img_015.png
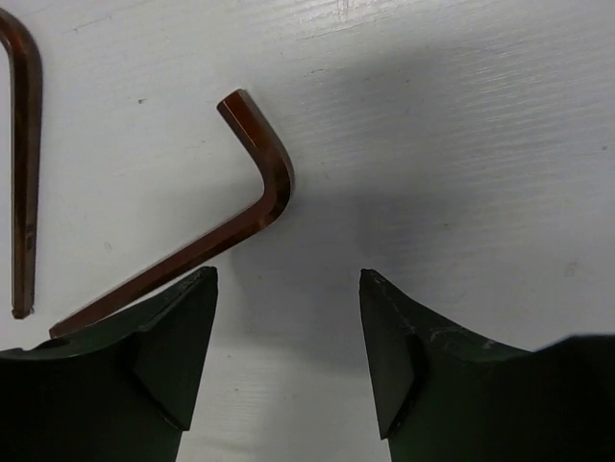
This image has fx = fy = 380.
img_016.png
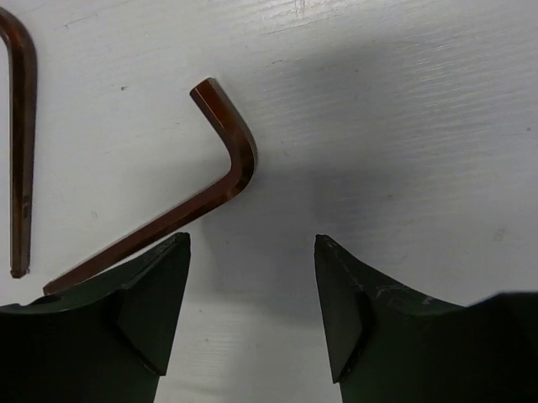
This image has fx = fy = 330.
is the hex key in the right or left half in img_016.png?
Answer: left
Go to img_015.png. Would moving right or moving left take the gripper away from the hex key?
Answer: right
